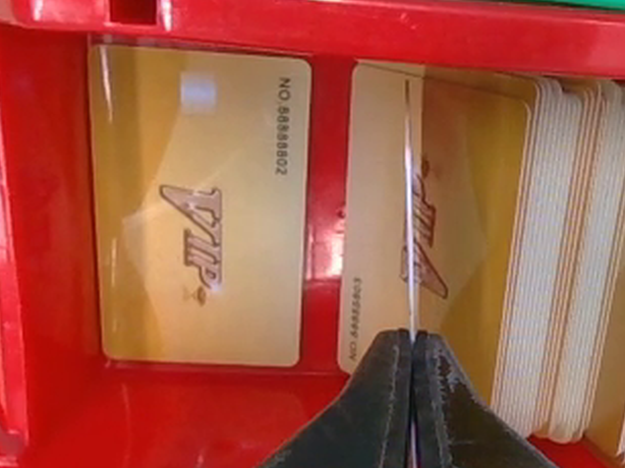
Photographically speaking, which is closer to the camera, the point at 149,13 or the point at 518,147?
the point at 149,13

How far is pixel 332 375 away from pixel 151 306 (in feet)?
0.17

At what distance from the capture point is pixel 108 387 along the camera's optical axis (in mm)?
223

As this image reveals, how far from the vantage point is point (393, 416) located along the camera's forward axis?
0.10 m

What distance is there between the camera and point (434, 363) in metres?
0.12

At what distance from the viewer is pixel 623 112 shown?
16.3cm

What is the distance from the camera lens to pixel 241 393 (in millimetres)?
223

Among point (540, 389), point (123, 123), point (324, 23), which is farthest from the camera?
point (123, 123)

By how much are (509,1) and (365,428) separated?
73 millimetres

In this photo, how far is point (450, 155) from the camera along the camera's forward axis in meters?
0.18

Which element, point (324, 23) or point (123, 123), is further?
point (123, 123)

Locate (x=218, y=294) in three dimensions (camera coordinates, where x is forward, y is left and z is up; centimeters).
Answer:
(22.2, 2.5, -1.6)

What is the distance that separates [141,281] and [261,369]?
4.1 cm

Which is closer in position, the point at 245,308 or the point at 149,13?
the point at 149,13

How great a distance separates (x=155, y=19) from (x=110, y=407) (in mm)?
123

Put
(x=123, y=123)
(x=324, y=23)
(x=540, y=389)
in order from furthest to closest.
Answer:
1. (x=123, y=123)
2. (x=540, y=389)
3. (x=324, y=23)

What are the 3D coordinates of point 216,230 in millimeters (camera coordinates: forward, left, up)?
(216, 24, 1)

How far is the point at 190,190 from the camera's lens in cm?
21.3

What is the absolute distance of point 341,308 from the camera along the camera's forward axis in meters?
0.22

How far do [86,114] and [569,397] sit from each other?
13.6 cm

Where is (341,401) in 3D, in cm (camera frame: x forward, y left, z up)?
(10.6, -0.4, -2.2)

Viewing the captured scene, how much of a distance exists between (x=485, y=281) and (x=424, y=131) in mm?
38

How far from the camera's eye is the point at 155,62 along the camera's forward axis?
0.665 ft
